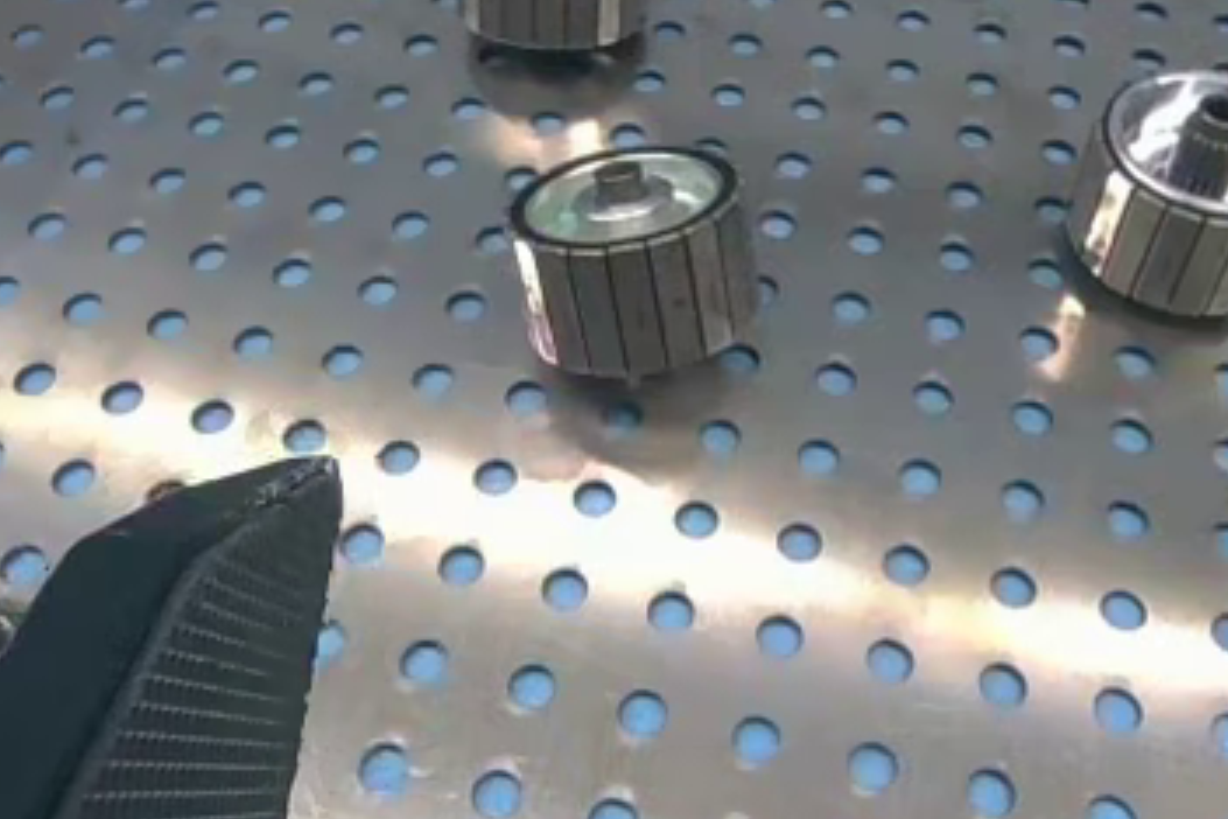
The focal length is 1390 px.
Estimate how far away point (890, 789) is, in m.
0.194
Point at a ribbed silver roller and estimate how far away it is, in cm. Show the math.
Pixel: (631, 239)
Opposite edges: (524, 283), (751, 242)
Apparent size = √((751 − 524)² + (283 − 242)²) = 231 px
Real size ≈ 3.7 cm
Distance = focal length × real size / apparent size = 1390 × 3.7 / 231 = 22.3 cm
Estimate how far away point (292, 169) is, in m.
0.274
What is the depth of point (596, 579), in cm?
21.4
